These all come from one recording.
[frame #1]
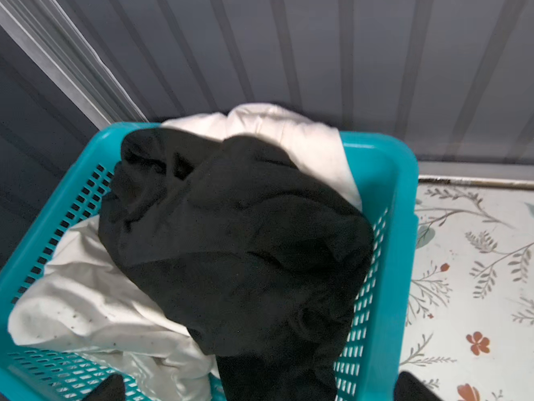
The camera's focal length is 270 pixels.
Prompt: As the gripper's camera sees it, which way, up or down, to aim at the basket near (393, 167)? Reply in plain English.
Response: Up from the camera's view.

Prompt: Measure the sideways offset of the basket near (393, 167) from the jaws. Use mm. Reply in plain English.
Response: Just about 103 millimeters right.

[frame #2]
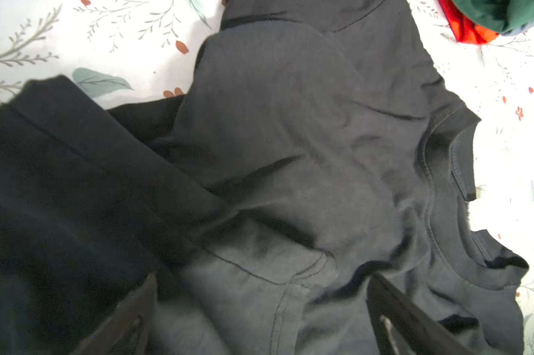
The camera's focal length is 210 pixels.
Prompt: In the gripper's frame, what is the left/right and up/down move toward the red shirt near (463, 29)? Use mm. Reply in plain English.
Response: Slide 217 millimeters right and 107 millimeters up.

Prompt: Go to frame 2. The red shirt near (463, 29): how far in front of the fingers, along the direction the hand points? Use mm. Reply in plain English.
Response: It's 196 millimeters.

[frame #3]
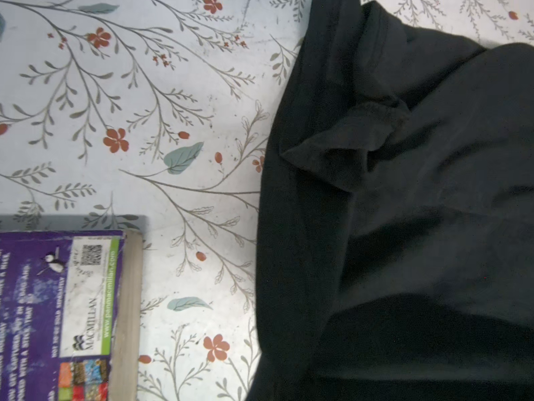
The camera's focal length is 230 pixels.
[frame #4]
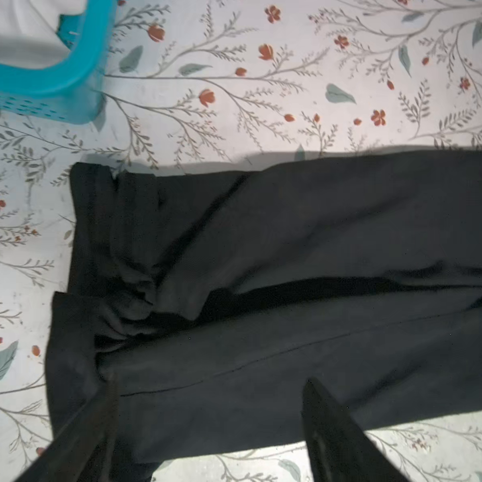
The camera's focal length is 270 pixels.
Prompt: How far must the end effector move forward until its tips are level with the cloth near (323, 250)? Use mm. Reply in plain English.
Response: That'd be 141 millimeters.

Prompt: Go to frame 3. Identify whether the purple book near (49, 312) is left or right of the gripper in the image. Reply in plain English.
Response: The answer is left.

